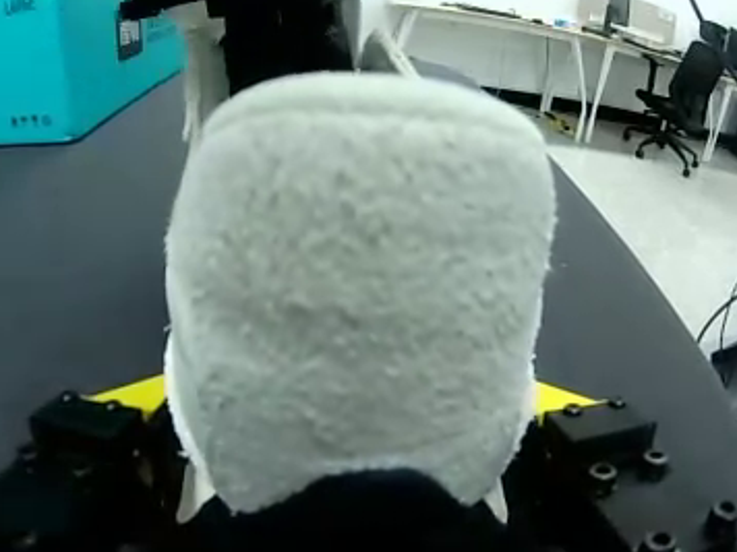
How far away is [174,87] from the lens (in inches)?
17.02

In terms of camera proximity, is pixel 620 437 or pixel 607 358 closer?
pixel 620 437

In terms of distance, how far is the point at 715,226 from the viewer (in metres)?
1.922

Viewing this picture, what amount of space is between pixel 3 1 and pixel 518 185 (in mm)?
407

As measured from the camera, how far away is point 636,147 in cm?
273.5

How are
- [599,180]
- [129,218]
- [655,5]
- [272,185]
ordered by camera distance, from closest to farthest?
[272,185], [129,218], [599,180], [655,5]

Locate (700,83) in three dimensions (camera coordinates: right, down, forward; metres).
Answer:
(2.226, -1.157, 2.036)

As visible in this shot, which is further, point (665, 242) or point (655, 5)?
point (655, 5)

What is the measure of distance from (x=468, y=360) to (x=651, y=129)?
3742mm

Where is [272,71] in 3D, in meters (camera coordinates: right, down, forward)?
(-0.034, -0.072, 0.140)

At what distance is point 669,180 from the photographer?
7.642ft

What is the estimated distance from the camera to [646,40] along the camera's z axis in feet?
8.801

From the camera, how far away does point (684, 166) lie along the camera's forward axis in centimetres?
243.7

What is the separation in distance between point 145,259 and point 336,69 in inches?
5.12

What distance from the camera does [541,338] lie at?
176mm

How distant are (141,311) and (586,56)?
3604 millimetres

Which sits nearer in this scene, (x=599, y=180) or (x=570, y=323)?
(x=570, y=323)

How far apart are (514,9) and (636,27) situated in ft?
3.749

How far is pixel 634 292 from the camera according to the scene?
205 millimetres

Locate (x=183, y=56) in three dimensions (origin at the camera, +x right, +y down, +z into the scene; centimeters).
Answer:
(-25.1, -29.3, 49.7)

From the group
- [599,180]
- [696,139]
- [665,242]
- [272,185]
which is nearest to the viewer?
[272,185]

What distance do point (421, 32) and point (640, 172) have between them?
1885 millimetres

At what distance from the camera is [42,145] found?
294mm
